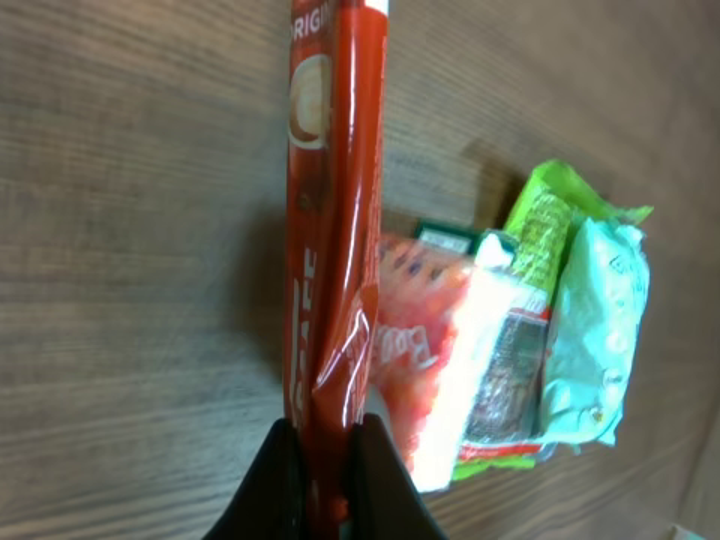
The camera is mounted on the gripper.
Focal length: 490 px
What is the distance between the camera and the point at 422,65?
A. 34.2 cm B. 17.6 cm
B
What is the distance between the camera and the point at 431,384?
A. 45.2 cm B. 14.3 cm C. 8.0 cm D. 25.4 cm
B
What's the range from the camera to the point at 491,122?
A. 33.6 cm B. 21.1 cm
B
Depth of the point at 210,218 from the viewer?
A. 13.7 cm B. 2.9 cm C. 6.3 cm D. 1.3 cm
A
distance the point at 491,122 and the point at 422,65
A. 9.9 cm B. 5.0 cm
B
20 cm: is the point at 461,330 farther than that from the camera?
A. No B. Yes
A
